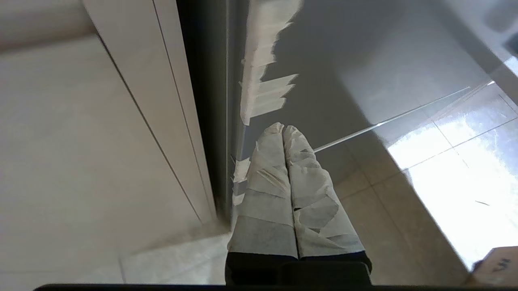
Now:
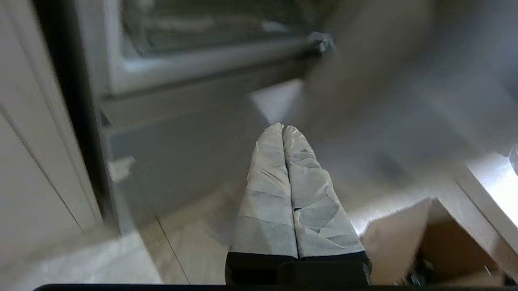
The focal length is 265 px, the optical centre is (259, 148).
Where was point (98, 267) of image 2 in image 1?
[213, 256]
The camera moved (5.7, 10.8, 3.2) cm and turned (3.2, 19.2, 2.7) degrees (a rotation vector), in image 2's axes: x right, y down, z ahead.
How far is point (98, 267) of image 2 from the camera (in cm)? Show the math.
Match in image 1: (213, 256)
Lens distortion: small
With the camera's turn undone = (213, 256) rotated by (-3.2, -19.2, -2.7) degrees = (116, 293)
Shift in y = 293 - 267 = 26 px
Pixels from centre = 293 - 148 = 145 px
Depth = (focal length * move down - pixels from centre * move ahead) / shift = (265 * 10.8 - 145 * 3.2) / 26 = (2862 - 464) / 26 = 2398 / 26 = 92.2 cm
